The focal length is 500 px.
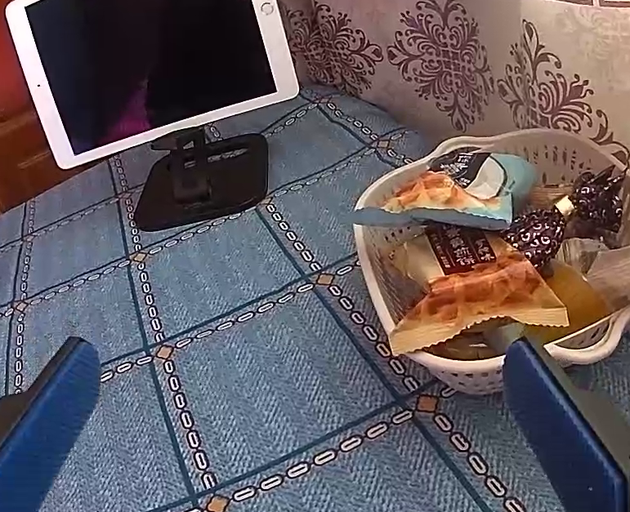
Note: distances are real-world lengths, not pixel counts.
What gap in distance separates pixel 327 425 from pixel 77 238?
0.347 meters

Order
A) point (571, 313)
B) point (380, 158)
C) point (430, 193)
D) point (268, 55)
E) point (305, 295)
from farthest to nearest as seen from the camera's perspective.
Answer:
point (380, 158), point (268, 55), point (305, 295), point (430, 193), point (571, 313)

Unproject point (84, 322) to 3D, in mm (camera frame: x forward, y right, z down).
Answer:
(375, -185, 58)

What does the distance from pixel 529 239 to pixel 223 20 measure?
0.305m

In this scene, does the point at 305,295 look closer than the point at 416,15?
Yes

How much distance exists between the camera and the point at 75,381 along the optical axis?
96mm

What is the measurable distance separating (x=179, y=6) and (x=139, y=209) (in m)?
0.207

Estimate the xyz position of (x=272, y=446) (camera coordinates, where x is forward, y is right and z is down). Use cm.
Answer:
(26.5, -2.3, 10.6)

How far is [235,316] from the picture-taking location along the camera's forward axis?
0.349 meters

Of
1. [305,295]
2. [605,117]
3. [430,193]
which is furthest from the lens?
[305,295]

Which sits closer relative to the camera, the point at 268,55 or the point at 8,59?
the point at 268,55

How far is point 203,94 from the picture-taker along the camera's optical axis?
1.351ft

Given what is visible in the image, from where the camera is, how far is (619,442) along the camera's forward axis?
7.1 cm

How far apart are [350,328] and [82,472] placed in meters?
0.195

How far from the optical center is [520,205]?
0.824ft

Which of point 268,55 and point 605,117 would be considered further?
point 268,55

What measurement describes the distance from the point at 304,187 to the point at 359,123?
10.2cm

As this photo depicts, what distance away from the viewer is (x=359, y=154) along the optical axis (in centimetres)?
47.2

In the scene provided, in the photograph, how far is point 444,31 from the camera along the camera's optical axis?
41.6 centimetres

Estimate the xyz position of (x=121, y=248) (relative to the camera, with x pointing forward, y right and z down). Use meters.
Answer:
(0.447, -0.181, -0.004)

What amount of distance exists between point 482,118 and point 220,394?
0.322m

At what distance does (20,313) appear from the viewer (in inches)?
15.71

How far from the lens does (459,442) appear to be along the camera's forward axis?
240 millimetres
